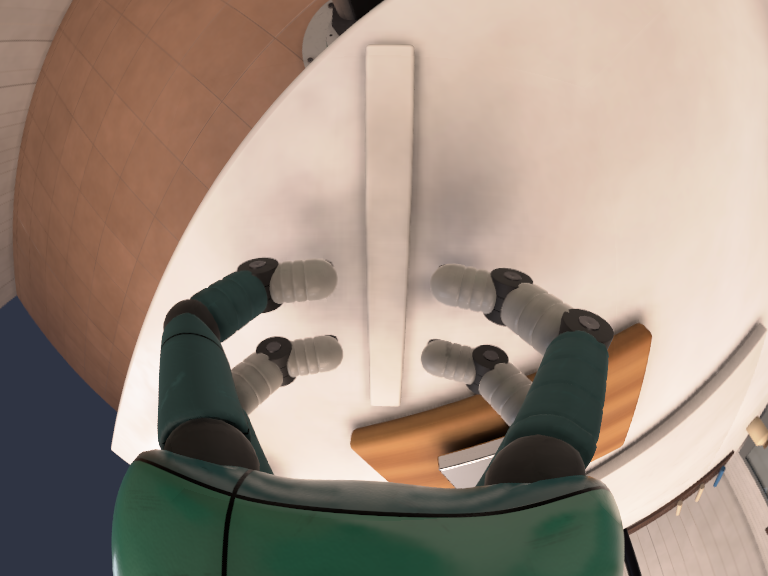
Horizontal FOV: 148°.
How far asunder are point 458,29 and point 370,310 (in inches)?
5.53

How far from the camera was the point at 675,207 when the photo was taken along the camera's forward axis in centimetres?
11.6

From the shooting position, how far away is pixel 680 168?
0.104 meters

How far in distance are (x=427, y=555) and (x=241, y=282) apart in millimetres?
92

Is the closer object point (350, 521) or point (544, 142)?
point (350, 521)

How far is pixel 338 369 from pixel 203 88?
1191 mm

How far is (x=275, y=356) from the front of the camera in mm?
113

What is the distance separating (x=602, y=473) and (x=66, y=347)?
11.363 feet

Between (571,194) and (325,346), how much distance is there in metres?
0.137

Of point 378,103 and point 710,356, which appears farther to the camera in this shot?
point 710,356

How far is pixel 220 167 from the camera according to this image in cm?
93.7

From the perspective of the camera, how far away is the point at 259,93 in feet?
2.667

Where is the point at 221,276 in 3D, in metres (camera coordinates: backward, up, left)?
(-0.149, 0.006, 0.091)

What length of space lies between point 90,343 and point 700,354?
2937 mm

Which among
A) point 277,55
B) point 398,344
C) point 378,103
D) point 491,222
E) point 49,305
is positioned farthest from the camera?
point 49,305

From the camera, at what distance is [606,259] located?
13.6 cm

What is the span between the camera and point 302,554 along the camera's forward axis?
0.021m

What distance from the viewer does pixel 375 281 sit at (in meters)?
0.141

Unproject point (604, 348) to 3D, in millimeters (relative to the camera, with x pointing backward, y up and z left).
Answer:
(-62, -16, -58)

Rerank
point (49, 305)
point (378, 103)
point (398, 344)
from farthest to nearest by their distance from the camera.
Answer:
1. point (49, 305)
2. point (398, 344)
3. point (378, 103)

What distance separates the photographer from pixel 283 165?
0.398 ft

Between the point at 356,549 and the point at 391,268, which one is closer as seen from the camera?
the point at 356,549

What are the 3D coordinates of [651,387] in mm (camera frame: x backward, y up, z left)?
(-191, -96, -258)
